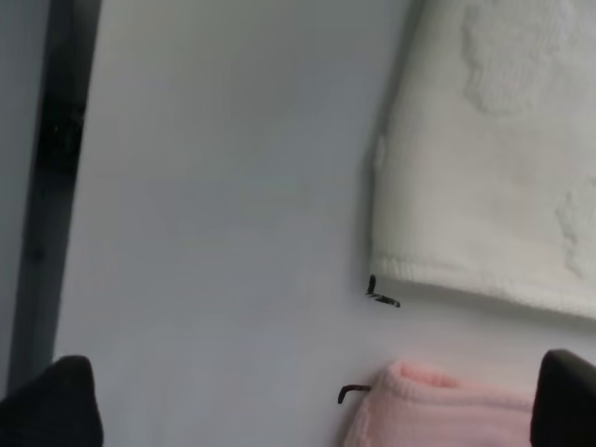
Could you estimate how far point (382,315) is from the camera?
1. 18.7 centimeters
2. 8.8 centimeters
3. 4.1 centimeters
1. 18.7 centimeters
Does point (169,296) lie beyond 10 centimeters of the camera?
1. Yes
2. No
1. Yes
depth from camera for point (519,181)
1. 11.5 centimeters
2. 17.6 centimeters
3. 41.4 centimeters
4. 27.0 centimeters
2. 17.6 centimeters
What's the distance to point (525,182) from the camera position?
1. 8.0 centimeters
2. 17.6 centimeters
2. 17.6 centimeters
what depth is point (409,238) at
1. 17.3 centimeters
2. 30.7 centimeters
1. 17.3 centimeters
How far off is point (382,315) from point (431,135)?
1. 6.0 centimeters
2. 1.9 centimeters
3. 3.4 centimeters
1. 6.0 centimeters
